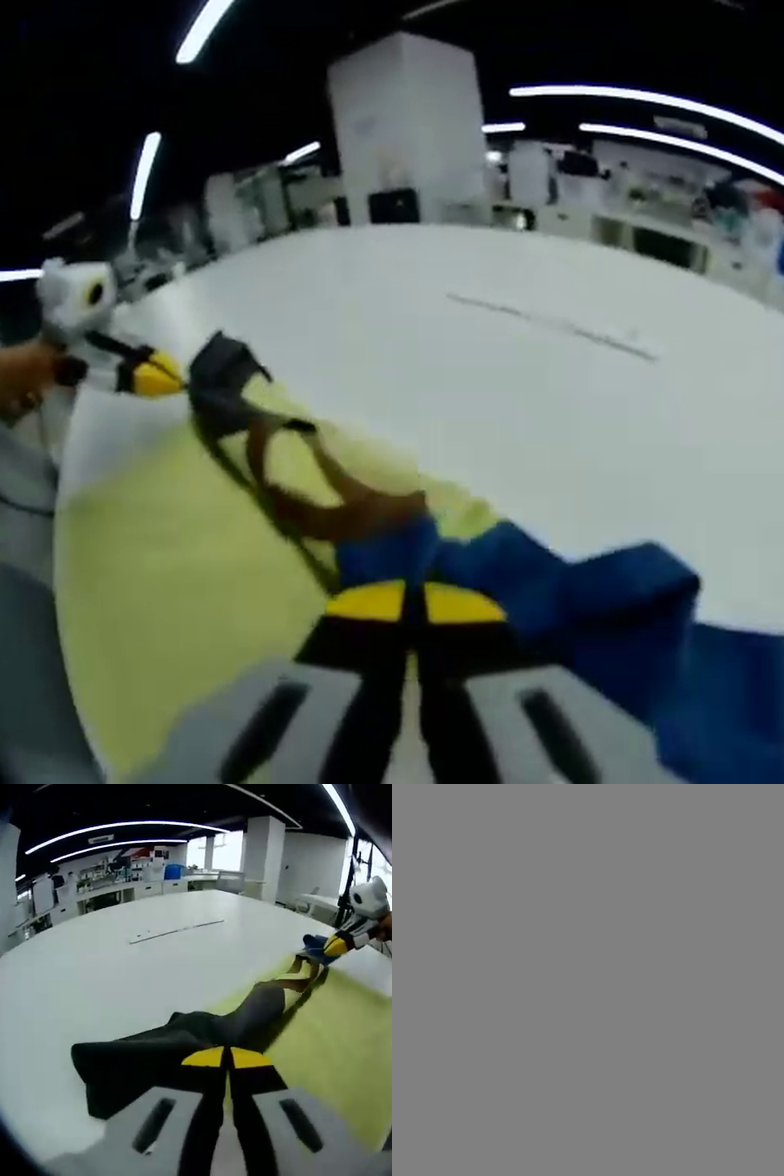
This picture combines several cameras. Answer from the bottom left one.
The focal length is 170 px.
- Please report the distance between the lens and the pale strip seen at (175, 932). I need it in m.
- Maybe 0.448 m.
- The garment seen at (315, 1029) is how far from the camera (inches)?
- Estimated at 6.9 in.
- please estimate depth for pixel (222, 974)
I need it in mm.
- Around 285 mm.
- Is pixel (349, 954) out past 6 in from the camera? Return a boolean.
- True
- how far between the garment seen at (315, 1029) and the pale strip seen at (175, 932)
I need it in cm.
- Roughly 39.3 cm.
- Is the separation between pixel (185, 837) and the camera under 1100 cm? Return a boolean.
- True
